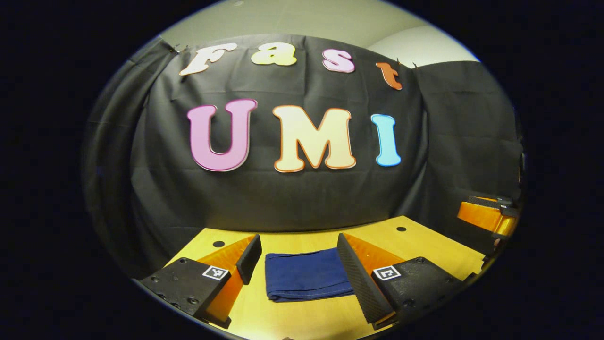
Operator: How far is the spot at pixel (351, 268) from where the picture was taken? Answer in a sentence.
Robot: Along the camera's viewing axis, the spot at pixel (351, 268) is 3.2 inches out.
Operator: How far would I have to move to get from the spot at pixel (398, 143) to the spot at pixel (224, 198) in a straight line? Answer in a sentence.
Robot: The Euclidean distance from the spot at pixel (398, 143) to the spot at pixel (224, 198) measures 32.9 inches.
Operator: How far is the spot at pixel (224, 198) from me, looking through this camera? Answer in a sentence.
Robot: The camera sees the spot at pixel (224, 198) at a depth of 21.4 inches.
Operator: What depth would a depth sensor at the camera report for the spot at pixel (332, 204)? Answer in a sentence.
Robot: The picture puts the spot at pixel (332, 204) at a depth of 24.0 inches.
Operator: Tell me how far into the scene the spot at pixel (398, 143) sits, measured from the camera. Answer in a sentence.
Robot: The picture puts the spot at pixel (398, 143) at a depth of 24.6 inches.
